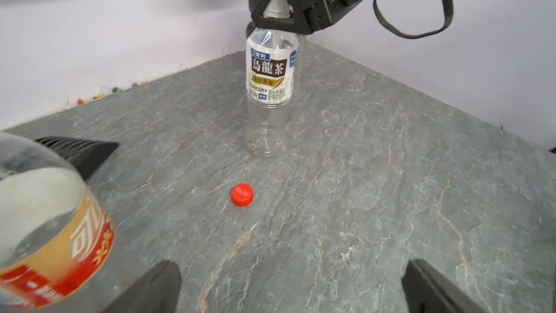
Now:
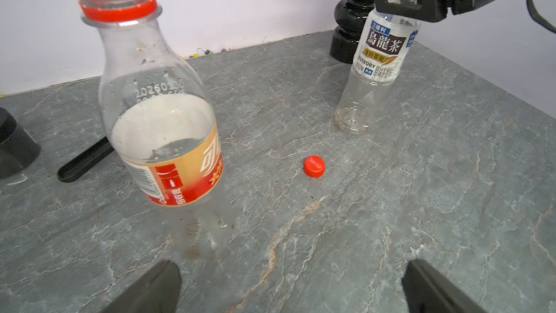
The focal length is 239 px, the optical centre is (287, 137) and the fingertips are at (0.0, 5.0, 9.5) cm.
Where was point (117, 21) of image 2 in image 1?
out of view
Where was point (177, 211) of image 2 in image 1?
[58, 306]
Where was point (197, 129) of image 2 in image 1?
[57, 210]
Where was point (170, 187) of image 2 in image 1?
[31, 289]
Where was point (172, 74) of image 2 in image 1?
out of view
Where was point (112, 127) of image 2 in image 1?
out of view
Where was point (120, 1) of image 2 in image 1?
out of view
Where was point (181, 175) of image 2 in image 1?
[43, 272]
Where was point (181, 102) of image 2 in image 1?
[24, 186]
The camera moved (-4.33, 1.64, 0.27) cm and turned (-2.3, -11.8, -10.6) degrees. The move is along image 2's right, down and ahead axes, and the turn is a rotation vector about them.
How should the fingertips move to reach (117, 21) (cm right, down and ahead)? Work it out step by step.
In image 1: out of view, so can't triangulate
Depth: about 10.0 cm
Right of the camera: about -7.2 cm
Down from the camera: about -4.6 cm
From the fingertips = (right, down, depth) - fingertips = (-7.2, -4.6, 10.0) - (0.0, 5.0, 9.5) = (-7.2, -9.6, 0.5) cm
Between the fingers? no
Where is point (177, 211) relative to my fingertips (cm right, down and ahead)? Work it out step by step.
In image 1: (58, 306)
Lens distortion: small
Without the rotation = (58, 306) rotated by (2.3, 11.8, 10.6) degrees = (121, 235)
Shift in x = 121 - 177 = -56 px
Pixels from centre = 121 - 287 = -166 px
Depth = (focal length * move right - pixels from centre * move ahead) / shift = (239 * (-4.33) - (-166) * 0.27) / (-56) = (-1034.87 - (-44.82)) / (-56) = -990.05 / (-56) = 17.7 cm
Right of the camera: about -8.1 cm
Down from the camera: about 5.1 cm
From the fingertips = (right, down, depth) - fingertips = (-8.1, 5.1, 17.7) - (0.0, 5.0, 9.5) = (-8.1, 0.1, 8.2) cm
Between the fingers? no
